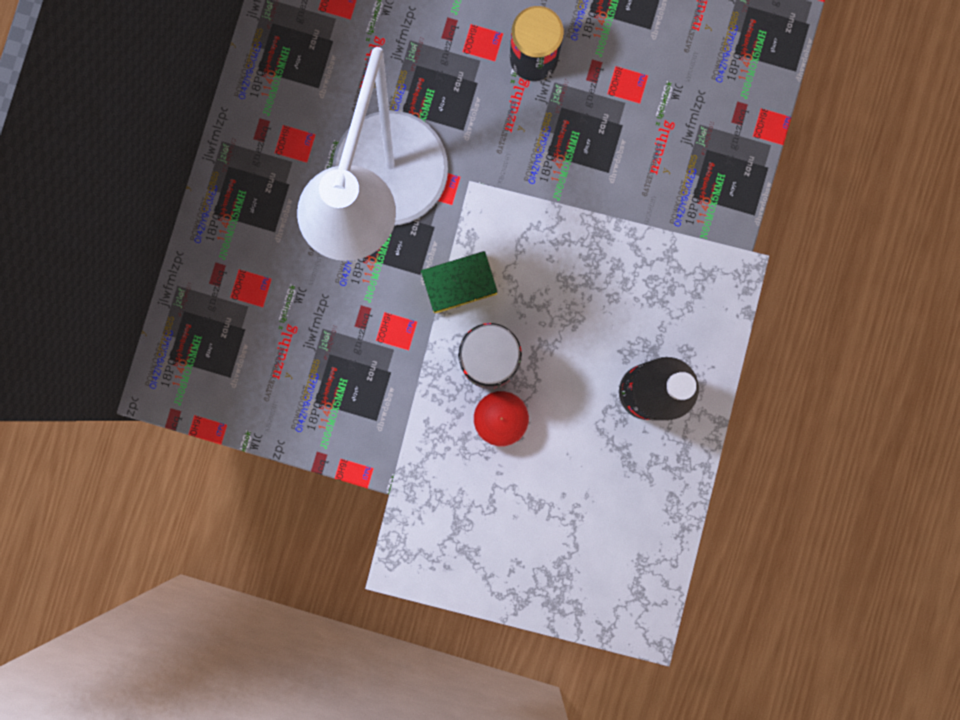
- the jar at <489, 355> depth estimate: 1.5 metres.
- the jar at <489, 355> distance from the bottle at <659, 389>: 0.2 metres.
- measured distance the sponge at <459, 282> to the can at <535, 43>: 0.3 metres.
- closest between the point at <741, 415> and the bottle at <659, 389>: The bottle at <659, 389>.
- distance camera to the sponge at <459, 282>: 1.6 metres.
- estimated 3D distance, the point at <741, 415> to the point at <767, 580>: 0.3 metres.
- the can at <535, 43> depth (from camera): 1.6 metres.
